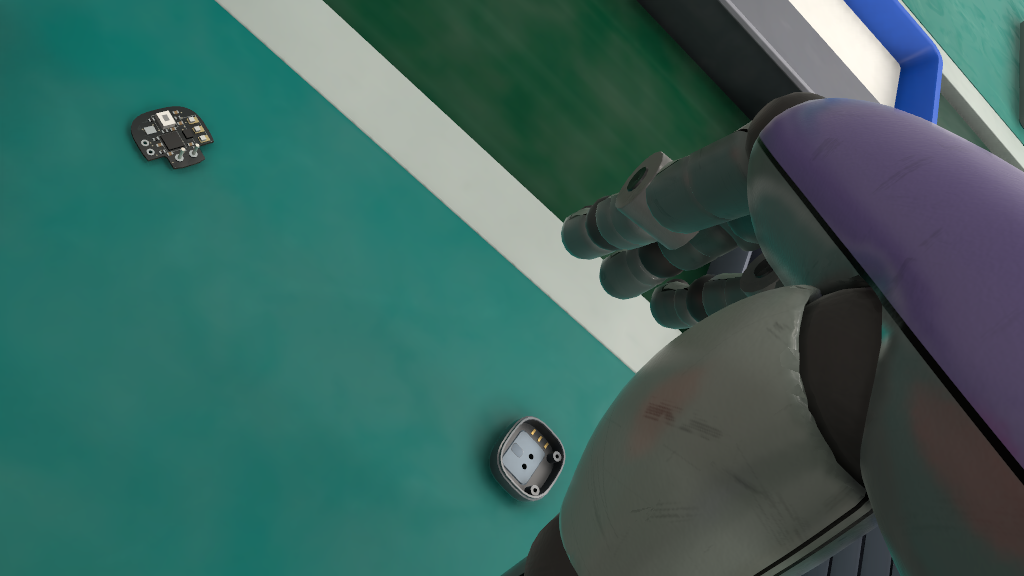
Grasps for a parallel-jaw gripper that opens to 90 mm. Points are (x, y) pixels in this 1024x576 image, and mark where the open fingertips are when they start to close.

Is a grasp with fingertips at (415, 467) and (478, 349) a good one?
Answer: No

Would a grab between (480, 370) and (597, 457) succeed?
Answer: No

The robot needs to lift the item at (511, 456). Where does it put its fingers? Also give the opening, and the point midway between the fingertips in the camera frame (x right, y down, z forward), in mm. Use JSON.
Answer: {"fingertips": [[478, 415], [564, 503]], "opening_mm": 50, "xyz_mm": [4, 66, 293]}

